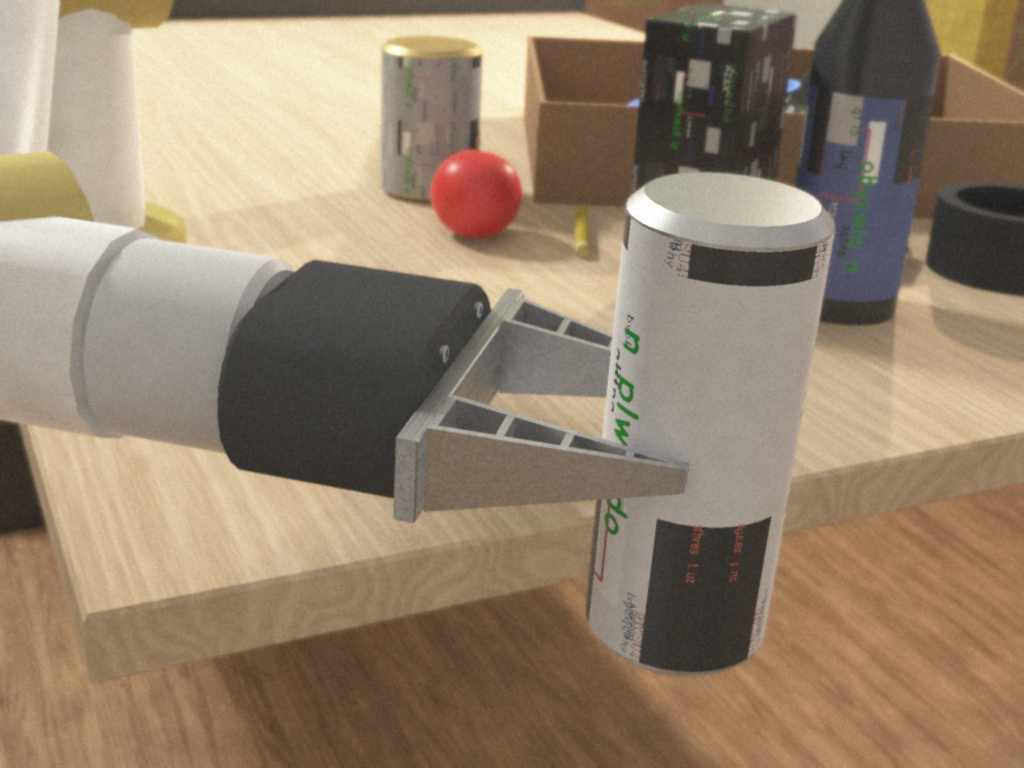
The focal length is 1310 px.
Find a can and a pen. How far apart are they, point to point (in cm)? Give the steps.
Can: at (426, 110), depth ≈ 93.0 cm
Pen: at (582, 231), depth ≈ 88.4 cm
Difference in the image plane ≈ 14.1 cm
Depth difference = 93.0 − 88.4 = 4.6 cm
Distance = √(difference in the image plane² + depth difference²) = √(14.1² + 4.6²) = 14.8 cm
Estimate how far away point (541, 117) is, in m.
0.949
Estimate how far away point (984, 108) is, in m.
1.140
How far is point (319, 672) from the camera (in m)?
1.581
